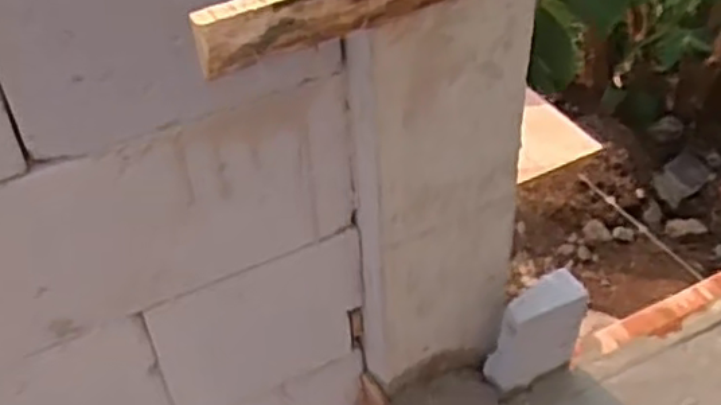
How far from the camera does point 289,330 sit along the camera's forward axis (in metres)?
0.971

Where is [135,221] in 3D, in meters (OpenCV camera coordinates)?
(-0.209, 0.017, 0.803)

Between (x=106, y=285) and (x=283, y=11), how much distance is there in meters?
0.343

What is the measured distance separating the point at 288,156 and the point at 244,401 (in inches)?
13.35

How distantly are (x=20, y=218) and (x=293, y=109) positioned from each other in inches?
10.10

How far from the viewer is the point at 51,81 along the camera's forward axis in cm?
68.2

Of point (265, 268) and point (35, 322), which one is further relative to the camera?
point (265, 268)

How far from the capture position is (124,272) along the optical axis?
830 mm

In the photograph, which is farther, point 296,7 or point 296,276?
point 296,276

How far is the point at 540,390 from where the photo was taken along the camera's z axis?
3.513 feet

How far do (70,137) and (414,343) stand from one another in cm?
48.5

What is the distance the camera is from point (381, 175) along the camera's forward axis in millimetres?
833

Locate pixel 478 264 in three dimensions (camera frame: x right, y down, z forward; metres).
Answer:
(0.137, 0.072, 1.009)

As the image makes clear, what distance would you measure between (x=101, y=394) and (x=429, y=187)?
0.406 m

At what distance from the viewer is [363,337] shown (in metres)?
1.064

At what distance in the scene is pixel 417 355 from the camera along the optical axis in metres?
1.033

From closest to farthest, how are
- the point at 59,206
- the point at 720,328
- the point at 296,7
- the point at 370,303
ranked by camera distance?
the point at 296,7
the point at 59,206
the point at 370,303
the point at 720,328

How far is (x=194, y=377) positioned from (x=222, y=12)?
466 millimetres

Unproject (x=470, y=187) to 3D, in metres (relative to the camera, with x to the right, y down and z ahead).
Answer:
(0.115, -0.015, 0.913)

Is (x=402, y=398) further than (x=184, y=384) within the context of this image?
Yes

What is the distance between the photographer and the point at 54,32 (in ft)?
2.176

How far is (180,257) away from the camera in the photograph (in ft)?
2.778

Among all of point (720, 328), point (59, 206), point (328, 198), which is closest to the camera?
point (59, 206)
